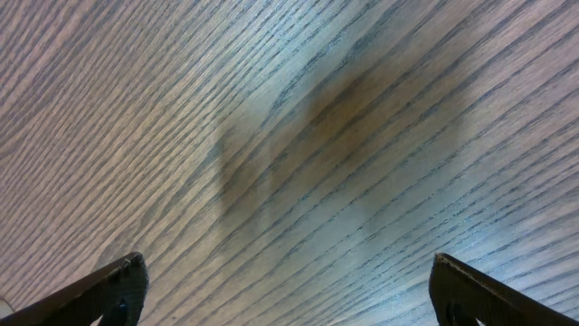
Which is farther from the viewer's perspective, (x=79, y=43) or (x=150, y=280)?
(x=150, y=280)

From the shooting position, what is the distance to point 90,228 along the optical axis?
0.185 metres

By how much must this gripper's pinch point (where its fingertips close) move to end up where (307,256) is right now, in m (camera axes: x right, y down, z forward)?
(0.011, 0.017, 0.065)

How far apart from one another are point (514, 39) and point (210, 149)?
14.2 cm

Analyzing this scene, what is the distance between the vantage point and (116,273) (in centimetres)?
7.8

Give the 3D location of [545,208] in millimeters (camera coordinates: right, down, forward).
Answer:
(116, 21, 130)

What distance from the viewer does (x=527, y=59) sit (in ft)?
0.379

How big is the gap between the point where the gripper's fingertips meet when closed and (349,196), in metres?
0.062

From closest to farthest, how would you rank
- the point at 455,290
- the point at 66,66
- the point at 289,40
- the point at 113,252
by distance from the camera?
the point at 455,290, the point at 289,40, the point at 66,66, the point at 113,252

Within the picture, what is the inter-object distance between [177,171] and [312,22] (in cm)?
10.2

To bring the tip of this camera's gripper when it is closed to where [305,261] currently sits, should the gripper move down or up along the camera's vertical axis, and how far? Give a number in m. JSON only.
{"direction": "down", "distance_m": 0.020}

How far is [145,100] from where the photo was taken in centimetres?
15.2

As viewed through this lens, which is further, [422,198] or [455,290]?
[422,198]

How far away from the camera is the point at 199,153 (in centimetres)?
15.5

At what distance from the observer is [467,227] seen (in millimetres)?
139

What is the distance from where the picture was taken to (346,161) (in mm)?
141

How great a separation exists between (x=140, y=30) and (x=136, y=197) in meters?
0.091

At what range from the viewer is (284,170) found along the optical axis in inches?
5.84

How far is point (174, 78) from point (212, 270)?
111 millimetres

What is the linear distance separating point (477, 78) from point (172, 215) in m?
0.166

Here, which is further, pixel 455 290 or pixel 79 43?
pixel 79 43

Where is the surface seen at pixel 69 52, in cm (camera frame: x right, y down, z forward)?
(-11.4, -5.8, 15.2)

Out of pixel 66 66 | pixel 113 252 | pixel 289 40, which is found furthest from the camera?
pixel 113 252

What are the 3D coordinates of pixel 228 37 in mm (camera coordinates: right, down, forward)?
(-27, -57, 135)

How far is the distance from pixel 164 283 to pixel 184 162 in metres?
0.085

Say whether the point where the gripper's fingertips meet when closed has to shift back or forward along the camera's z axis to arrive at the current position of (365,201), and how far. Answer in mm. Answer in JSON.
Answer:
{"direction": "forward", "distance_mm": 50}

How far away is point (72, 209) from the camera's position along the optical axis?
182 millimetres
